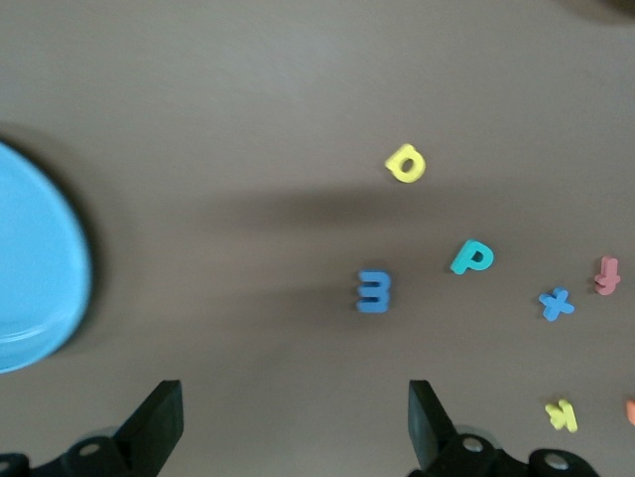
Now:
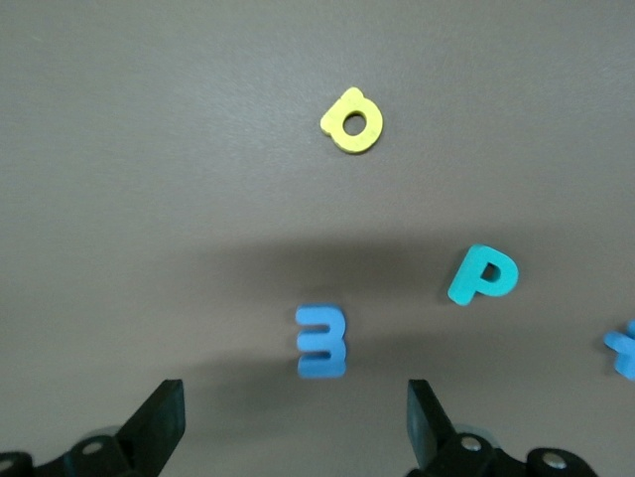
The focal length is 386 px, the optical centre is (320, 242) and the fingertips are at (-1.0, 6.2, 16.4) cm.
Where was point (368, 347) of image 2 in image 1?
[401, 296]
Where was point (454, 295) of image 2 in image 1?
[455, 268]
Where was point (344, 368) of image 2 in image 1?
[387, 307]
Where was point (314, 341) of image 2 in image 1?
[369, 291]
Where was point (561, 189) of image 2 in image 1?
[524, 210]
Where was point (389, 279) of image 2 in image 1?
[417, 257]
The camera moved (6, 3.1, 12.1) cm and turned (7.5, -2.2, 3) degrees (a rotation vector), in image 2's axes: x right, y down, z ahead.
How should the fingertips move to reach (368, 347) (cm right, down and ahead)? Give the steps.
Same point in image 1: (401, 296)
Lens distortion: small
Corrected for the turn = (401, 296) rotated by (-7.5, 2.2, -3) degrees = (423, 345)
Shift in x = 423 - 368 = 55 px
Pixels from centre = 423 - 320 = 103 px
Depth = (focal length · move right - pixels from centre · move ahead) / shift = (386 · 6 - 103 · 12.1) / 55 = (2316 - 1246.3) / 55 = 1069.7 / 55 = 19.4 cm
Right of the camera = (x - centre x) · depth / focal length = (368 - 320) · 19.4 / 386 = 2.4 cm
Down from the camera = (y - centre y) · depth / focal length = (347 - 242) · 19.4 / 386 = 5.3 cm
Offset = (right, down, depth) - fingertips = (2.4, 5.3, 19.4) - (-1.0, 6.2, 16.4) = (3.4, -0.9, 3.0) cm
Between the fingers? no
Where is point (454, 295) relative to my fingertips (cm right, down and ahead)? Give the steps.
Same point in image 1: (455, 268)
Lens distortion: small
Corrected for the turn = (455, 268) rotated by (-7.5, 2.2, -3) degrees = (477, 312)
Shift in x = 477 - 454 = 23 px
Pixels from centre = 477 - 320 = 157 px
Depth = (focal length · move right - pixels from centre · move ahead) / shift = (386 · 6 - 157 · 12.1) / 23 = (2316 - 1899.7) / 23 = 416.3 / 23 = 18.1 cm
Right of the camera = (x - centre x) · depth / focal length = (454 - 320) · 18.1 / 386 = 6.3 cm
Down from the camera = (y - centre y) · depth / focal length = (295 - 242) · 18.1 / 386 = 2.5 cm
Offset = (right, down, depth) - fingertips = (6.3, 2.5, 18.1) - (-1.0, 6.2, 16.4) = (7.3, -3.7, 1.7) cm
Between the fingers? no
